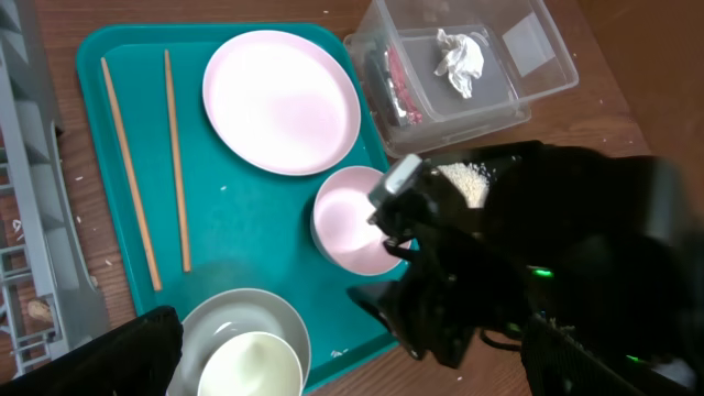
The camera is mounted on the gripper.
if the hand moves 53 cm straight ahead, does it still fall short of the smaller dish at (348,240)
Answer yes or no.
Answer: No.
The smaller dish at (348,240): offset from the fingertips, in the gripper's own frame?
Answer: 0.6 cm left / 15.2 cm down / 27.8 cm forward.
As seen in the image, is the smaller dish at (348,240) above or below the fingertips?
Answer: Above.
